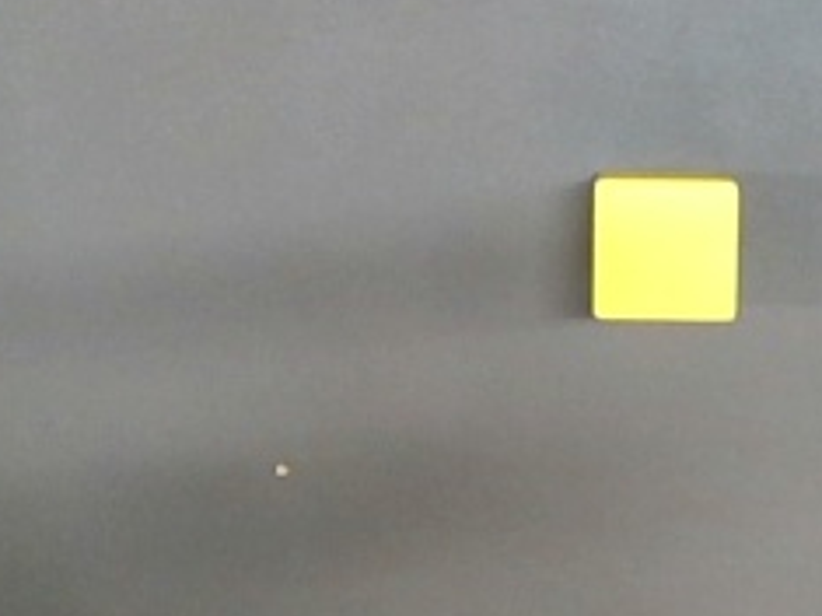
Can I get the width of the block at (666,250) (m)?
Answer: The width across the block at (666,250) works out to 0.056 m.
